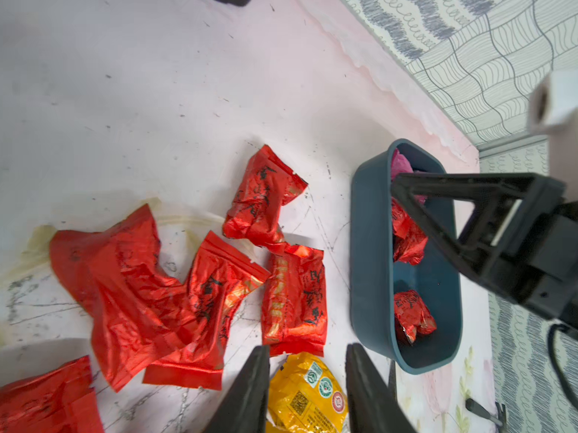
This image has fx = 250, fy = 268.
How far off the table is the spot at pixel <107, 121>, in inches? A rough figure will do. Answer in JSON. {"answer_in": 0}
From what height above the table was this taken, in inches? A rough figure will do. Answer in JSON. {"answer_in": 8}
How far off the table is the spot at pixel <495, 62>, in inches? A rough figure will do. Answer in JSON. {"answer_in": 4}
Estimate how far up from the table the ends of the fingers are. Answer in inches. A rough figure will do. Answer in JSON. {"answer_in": 5}
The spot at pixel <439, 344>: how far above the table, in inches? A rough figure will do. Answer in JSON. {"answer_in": 2}
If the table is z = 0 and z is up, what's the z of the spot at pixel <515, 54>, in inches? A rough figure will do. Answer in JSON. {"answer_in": 5}
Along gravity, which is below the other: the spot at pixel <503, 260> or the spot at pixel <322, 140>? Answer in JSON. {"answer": "spot at pixel <322, 140>"}
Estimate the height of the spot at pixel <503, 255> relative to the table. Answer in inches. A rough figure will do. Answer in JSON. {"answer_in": 7}
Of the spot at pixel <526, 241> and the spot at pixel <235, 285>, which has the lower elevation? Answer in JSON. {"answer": "spot at pixel <235, 285>"}
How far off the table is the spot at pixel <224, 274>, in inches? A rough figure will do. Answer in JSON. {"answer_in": 1}
